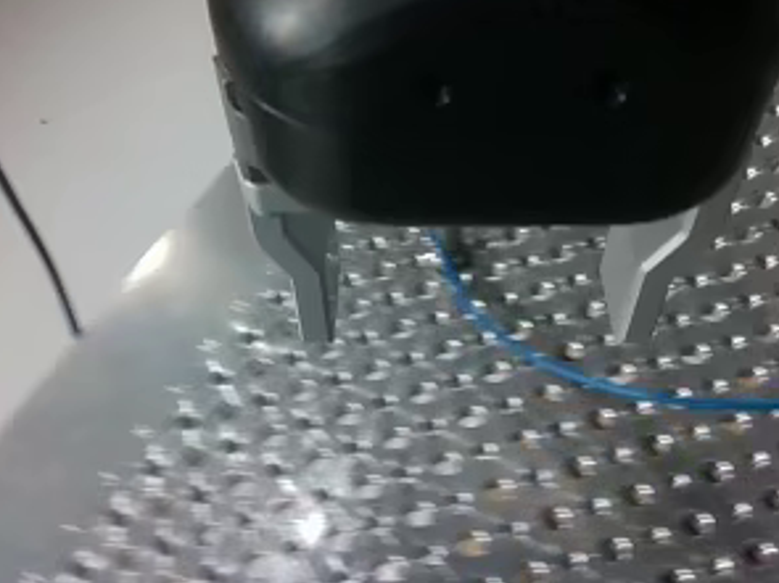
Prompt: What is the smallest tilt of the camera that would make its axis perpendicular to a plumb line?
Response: around 56 degrees

